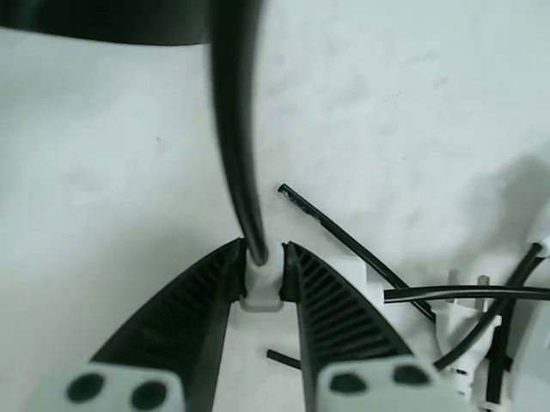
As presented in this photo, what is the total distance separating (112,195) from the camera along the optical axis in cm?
16.5

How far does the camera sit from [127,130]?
0.175 meters

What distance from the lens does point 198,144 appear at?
177 millimetres

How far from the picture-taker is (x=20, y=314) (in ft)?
0.485

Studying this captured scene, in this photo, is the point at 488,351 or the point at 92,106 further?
the point at 92,106

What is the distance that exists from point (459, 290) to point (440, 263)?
0.018m

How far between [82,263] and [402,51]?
7.32 inches

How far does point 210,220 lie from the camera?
0.166 metres

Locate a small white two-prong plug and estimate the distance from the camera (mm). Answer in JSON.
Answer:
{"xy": [260, 284], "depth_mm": 122}

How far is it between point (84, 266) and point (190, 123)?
76mm

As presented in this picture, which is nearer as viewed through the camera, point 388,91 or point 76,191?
point 76,191

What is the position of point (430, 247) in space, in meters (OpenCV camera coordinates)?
(0.071, 0.021, 0.173)

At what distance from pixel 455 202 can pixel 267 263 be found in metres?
0.108

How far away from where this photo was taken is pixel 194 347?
87mm

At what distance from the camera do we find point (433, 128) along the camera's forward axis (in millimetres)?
194

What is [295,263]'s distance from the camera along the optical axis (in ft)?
0.401

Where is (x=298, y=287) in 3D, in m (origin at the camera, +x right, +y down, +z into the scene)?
(0.008, 0.026, 0.114)

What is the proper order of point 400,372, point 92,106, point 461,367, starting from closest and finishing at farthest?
point 400,372
point 461,367
point 92,106
